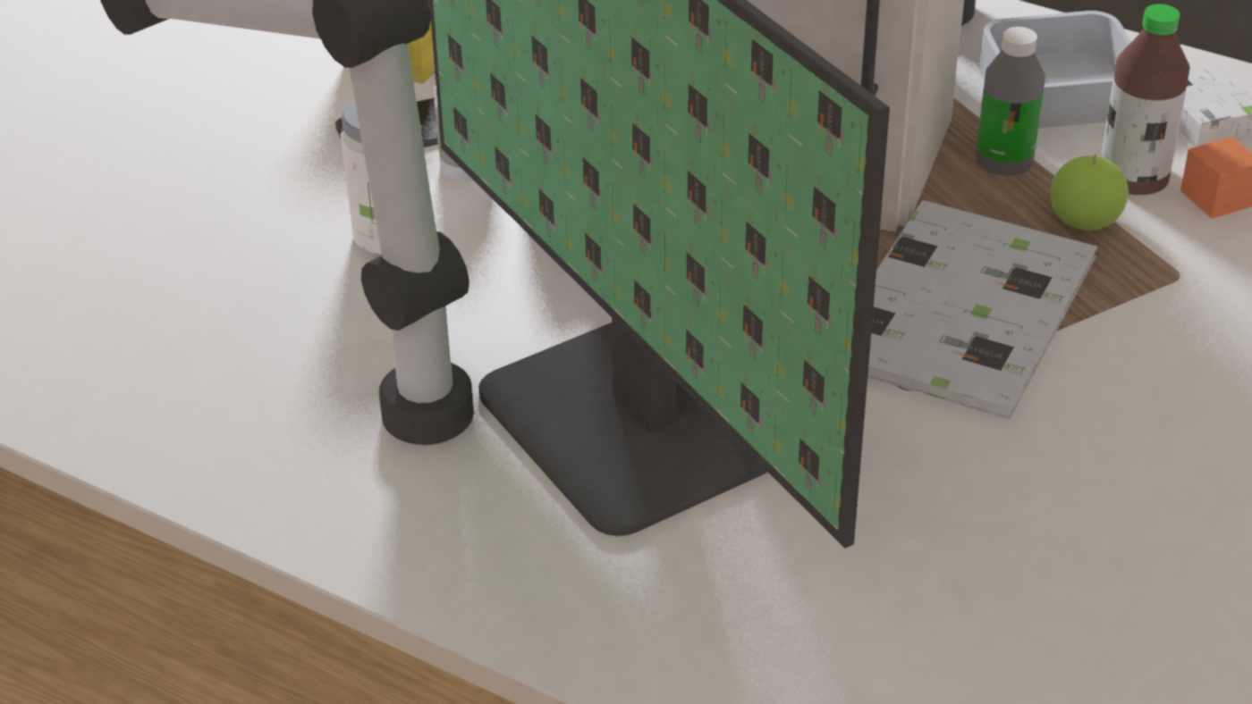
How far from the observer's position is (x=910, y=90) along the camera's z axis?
71.76 inches

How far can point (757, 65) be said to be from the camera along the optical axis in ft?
4.34

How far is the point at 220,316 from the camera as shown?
182.6 cm

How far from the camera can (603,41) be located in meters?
1.49

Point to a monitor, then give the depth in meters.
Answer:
(680, 242), 1.502 meters

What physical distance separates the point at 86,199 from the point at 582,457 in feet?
1.95

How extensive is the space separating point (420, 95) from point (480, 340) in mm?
390

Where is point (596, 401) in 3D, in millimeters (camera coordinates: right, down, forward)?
(-24, 40, 1720)

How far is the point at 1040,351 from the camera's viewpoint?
175.8 centimetres

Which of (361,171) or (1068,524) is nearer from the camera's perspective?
(1068,524)

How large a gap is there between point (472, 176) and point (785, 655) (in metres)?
0.52

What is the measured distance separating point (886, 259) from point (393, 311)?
1.560 feet

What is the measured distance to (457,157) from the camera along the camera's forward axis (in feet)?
5.93

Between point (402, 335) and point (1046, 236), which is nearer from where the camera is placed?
point (402, 335)

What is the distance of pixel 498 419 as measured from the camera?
1.71 metres

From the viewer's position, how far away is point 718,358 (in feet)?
4.97

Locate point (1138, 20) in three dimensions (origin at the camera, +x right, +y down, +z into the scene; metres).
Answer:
(0.568, -0.368, 2.350)

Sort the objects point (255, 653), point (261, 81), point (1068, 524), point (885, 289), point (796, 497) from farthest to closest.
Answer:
point (255, 653) > point (261, 81) > point (885, 289) > point (1068, 524) > point (796, 497)

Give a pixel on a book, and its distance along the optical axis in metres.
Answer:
(971,306), 1.805 metres
